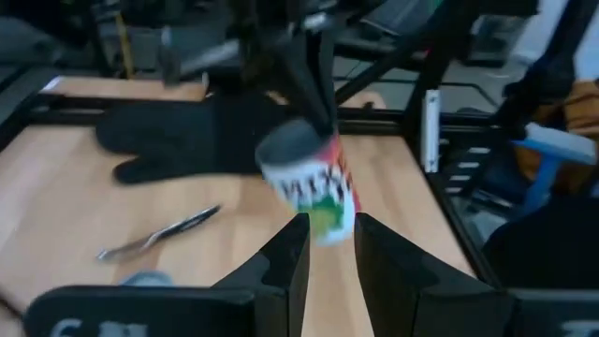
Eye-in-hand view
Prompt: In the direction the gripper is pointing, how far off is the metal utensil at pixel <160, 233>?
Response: Around 25 cm.

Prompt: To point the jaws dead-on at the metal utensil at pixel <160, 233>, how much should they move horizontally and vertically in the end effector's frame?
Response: 20 cm left / 16 cm down.

